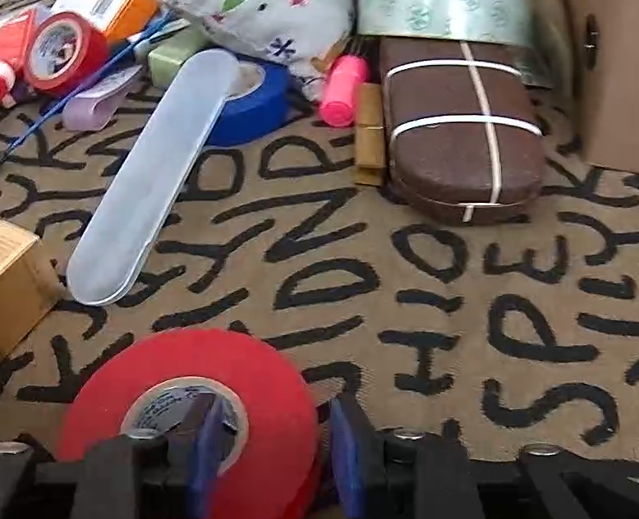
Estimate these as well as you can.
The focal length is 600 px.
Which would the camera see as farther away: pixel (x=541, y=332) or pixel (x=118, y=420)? pixel (x=541, y=332)
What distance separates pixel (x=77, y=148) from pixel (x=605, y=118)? 0.254 meters
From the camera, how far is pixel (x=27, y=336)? 0.213 meters
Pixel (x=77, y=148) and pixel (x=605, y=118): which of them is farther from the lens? pixel (x=77, y=148)
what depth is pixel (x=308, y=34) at 0.290 meters
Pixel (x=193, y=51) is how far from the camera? 0.314 meters
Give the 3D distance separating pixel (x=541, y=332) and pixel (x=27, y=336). 0.186 meters
